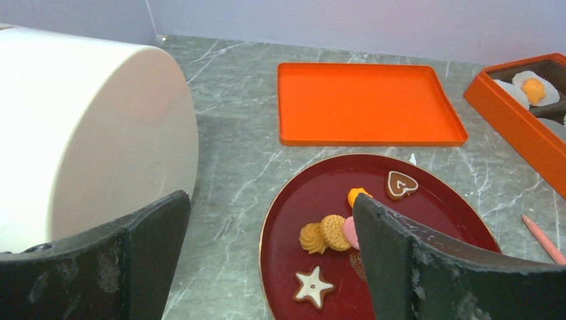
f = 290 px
Trading the positions of the star located at x=315, y=288 and the heart located at x=402, y=183, which of them, the star located at x=315, y=288 or the heart located at x=402, y=183, moves to the left?
A: the heart B: the star
A
If only the right half of the picture were kept, would the heart located at x=402, y=183 be cropped out?
A: no B: yes
A
